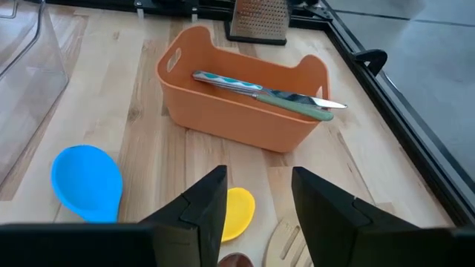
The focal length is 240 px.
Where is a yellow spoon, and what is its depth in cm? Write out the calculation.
Position in the image: (241, 203)
Edges: (236, 236), (242, 188)
Span in the image = √((242 - 236)² + (236 - 188)²) = 48 px
Physical span ≈ 4.9 cm
Depth = focal length × physical span / span in the image = 240 × 4.9 / 48 = 24.5 cm
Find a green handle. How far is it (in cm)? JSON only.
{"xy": [322, 115], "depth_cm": 25.4}
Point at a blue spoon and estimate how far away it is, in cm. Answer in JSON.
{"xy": [86, 177], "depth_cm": 23.7}
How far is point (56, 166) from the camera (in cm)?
23.1
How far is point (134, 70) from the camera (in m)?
0.381
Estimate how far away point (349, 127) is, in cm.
37.9
